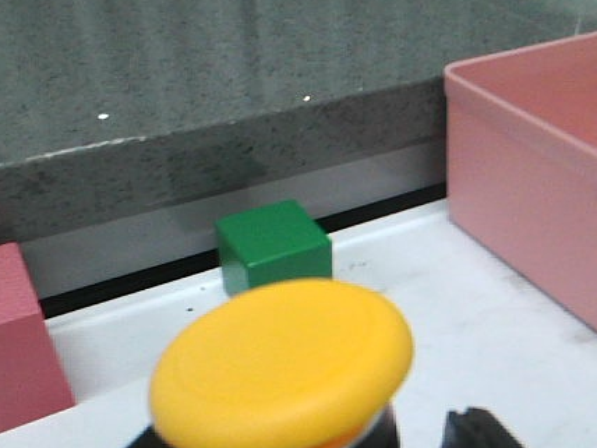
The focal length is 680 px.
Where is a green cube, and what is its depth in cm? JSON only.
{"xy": [271, 244], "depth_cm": 35.5}
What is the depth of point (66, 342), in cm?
36.7
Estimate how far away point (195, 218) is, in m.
0.393
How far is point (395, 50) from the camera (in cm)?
44.6
